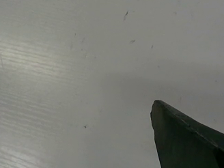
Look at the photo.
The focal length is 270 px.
Q: What's the camera's distance to the spot at pixel (66,112)? In centimeters, please. Number only.
A: 26.9
Q: How far off is the spot at pixel (137,63) from whoever took this picture? In centimeters, please. Number only.
A: 27.2
Q: camera distance: the spot at pixel (82,50) less than the spot at pixel (204,134)?
A: no
Q: What distance is the spot at pixel (173,36) from the camera at? In centimeters, please. Number only.
A: 27.4
Q: Compare the depth of the spot at pixel (125,120) and the spot at pixel (173,148); which is closer to the camera?
A: spot at pixel (173,148)
